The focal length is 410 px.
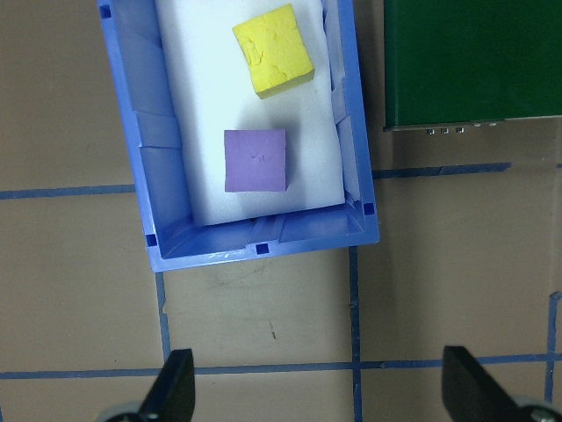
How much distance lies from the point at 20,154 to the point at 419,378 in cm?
56.9

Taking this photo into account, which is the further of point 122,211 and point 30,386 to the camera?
point 30,386

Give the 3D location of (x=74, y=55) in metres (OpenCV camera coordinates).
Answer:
(-0.245, -0.181, 0.472)

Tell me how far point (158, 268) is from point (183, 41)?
237 millimetres

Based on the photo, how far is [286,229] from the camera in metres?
0.406

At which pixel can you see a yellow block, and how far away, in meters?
(272, 50), 0.378 meters

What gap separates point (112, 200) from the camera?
498 millimetres

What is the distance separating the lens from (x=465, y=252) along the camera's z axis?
19.17 inches

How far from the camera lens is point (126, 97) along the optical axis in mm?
343

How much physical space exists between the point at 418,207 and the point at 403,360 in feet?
0.639

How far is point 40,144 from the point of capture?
49.1 cm

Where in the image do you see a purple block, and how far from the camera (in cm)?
[255, 159], 38.6 cm

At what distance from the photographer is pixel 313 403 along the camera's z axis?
20.88 inches

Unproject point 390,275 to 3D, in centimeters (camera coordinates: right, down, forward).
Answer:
(12.9, 7.8, 49.7)

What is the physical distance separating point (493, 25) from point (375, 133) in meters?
0.153

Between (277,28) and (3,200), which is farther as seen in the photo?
(3,200)

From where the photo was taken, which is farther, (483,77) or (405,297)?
(405,297)

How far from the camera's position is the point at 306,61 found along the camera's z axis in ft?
1.241

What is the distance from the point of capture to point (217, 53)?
0.427 metres
